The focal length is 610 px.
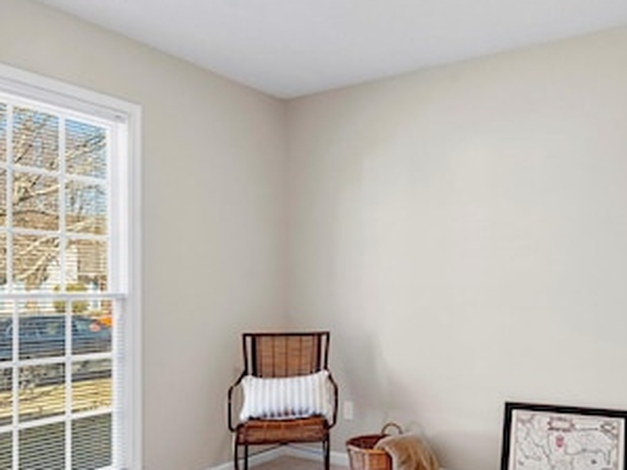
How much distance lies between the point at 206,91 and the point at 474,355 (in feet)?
7.70

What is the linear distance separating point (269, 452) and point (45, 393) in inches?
65.4

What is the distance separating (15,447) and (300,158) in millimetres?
2497

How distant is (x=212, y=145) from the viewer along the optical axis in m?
4.14

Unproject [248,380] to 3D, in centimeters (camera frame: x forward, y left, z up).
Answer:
(362, 36, -86)

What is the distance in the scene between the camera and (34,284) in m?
3.27

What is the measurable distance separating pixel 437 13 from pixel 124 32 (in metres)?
1.69

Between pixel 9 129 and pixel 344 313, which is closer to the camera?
pixel 9 129

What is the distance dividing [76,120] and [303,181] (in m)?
1.51

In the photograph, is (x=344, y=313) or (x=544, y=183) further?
(x=344, y=313)

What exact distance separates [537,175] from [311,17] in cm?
146

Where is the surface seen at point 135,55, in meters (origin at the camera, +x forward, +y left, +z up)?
(3.76, 0.94, 0.96)

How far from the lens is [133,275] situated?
360 cm

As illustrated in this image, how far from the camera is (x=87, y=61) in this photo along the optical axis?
3.53 m

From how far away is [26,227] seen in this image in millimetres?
3273

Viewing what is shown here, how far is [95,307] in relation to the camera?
349cm

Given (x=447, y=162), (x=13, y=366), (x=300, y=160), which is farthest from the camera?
(x=300, y=160)

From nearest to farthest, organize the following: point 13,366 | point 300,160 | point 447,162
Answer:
point 13,366 → point 447,162 → point 300,160

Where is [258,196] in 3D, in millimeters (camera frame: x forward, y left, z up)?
(4403, 339, 247)

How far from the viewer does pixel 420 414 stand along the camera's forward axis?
12.2ft

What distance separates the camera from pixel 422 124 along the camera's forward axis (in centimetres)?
389

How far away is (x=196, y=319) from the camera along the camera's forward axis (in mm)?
3915
